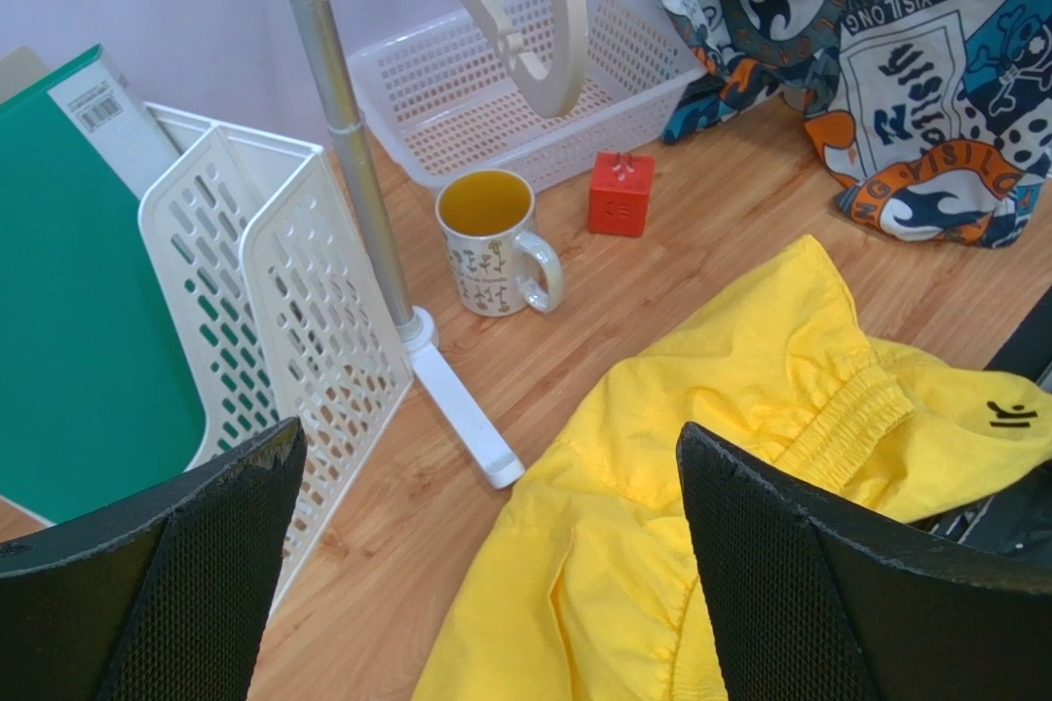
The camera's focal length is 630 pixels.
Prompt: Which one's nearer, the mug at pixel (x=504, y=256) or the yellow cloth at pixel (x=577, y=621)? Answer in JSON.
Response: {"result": "yellow cloth"}

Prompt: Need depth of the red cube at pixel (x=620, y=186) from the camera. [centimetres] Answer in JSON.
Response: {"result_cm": 63.0}

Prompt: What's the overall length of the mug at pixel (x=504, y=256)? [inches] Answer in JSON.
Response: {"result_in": 5.3}

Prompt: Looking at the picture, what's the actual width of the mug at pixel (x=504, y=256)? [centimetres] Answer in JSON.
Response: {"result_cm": 8.1}

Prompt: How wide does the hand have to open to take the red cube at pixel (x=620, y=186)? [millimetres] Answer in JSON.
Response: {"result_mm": 59}

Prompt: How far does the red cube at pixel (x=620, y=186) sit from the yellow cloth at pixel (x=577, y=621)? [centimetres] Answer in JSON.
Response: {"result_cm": 41.5}

